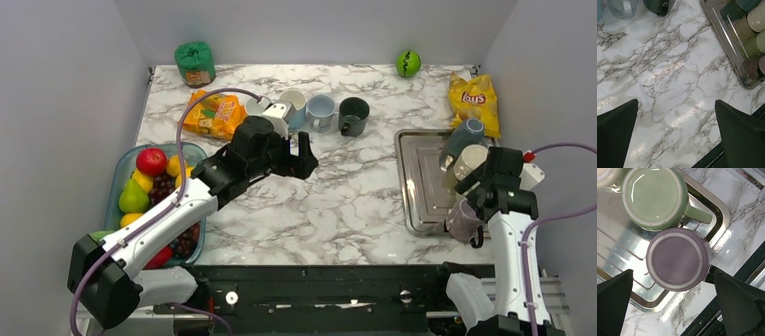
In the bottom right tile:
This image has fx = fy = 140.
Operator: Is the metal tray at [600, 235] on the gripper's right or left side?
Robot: left
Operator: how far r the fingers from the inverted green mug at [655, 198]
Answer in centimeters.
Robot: 8.8
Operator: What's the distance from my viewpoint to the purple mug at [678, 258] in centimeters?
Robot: 17.3
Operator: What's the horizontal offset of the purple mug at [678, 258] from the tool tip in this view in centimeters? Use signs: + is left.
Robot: -0.5
